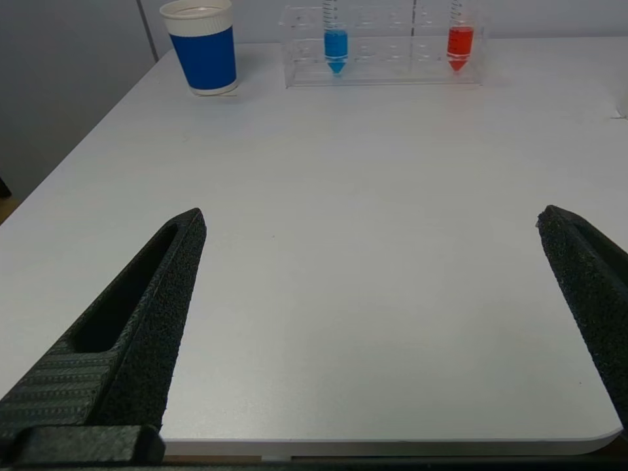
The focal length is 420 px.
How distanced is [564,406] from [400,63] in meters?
0.446

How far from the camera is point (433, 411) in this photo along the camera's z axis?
21.5cm

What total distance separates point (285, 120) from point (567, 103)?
319 mm

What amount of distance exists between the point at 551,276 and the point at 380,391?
0.144m

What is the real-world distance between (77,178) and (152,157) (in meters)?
0.069

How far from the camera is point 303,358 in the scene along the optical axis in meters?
0.247

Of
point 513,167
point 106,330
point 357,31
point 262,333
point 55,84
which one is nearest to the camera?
point 106,330

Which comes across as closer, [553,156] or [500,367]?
[500,367]

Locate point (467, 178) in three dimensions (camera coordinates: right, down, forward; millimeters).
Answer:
(136, -50, 363)

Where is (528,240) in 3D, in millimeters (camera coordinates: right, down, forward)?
(158, 4, 300)

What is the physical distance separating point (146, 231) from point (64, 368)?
285 mm

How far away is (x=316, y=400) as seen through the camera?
22.7 centimetres

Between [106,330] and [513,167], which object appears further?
[513,167]

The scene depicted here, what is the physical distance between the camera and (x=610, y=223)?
1.001ft

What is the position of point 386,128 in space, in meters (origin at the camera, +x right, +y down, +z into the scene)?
(0.077, -0.113, 0.439)

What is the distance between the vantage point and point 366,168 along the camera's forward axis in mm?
385

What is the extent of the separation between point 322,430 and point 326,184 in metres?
0.213

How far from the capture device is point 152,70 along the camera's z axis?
60.7cm

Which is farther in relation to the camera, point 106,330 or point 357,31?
point 357,31

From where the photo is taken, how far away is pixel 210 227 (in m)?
0.339

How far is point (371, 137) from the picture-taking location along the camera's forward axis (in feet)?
1.401

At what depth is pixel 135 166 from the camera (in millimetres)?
417

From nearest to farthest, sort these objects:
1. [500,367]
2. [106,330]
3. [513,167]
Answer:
[106,330] < [500,367] < [513,167]
